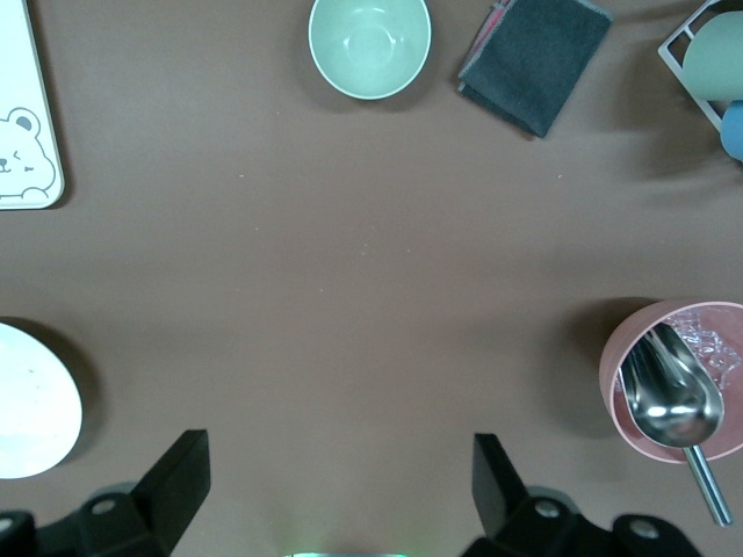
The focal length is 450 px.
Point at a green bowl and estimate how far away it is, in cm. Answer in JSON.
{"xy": [369, 45], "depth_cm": 46.7}
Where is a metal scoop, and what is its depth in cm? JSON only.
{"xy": [675, 400], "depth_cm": 50.2}
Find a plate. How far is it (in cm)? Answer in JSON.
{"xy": [40, 397], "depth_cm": 57.9}
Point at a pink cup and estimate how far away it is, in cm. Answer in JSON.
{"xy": [721, 318], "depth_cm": 52.0}
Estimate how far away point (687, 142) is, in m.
0.50
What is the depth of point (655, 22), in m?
0.47
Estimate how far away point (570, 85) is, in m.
0.48
